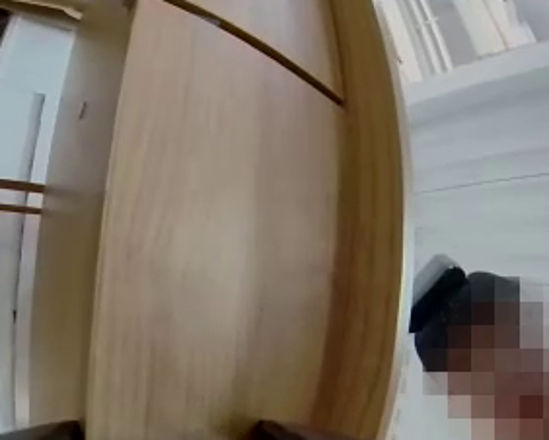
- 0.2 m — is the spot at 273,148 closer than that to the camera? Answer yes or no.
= yes
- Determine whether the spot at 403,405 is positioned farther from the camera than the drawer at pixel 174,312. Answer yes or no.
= yes
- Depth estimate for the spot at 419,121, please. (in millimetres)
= 2697
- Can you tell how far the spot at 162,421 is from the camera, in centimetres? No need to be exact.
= 6
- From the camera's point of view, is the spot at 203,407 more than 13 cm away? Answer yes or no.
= no
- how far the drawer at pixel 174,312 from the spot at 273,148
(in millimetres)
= 64
